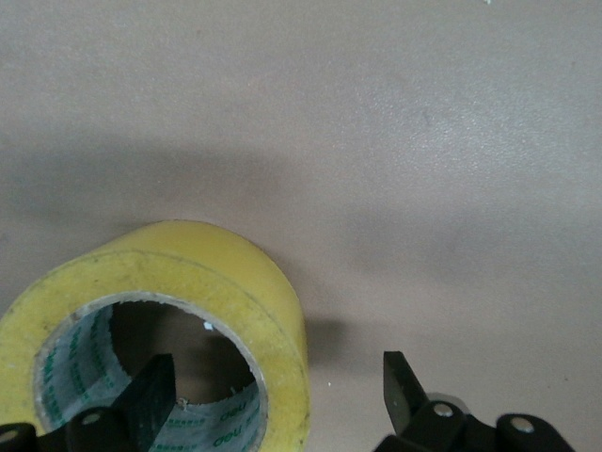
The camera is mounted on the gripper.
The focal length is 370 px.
(1) How much lateral travel brings the tool tip in line with the tape near (61, 367)?
Solution: My estimate is 7.7 centimeters left.
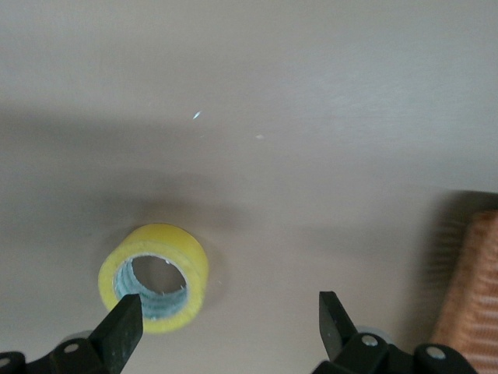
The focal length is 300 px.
(2) How much lateral travel brings the tool tip in line with the tape near (166, 312)?
Solution: My estimate is 7.4 centimeters left.
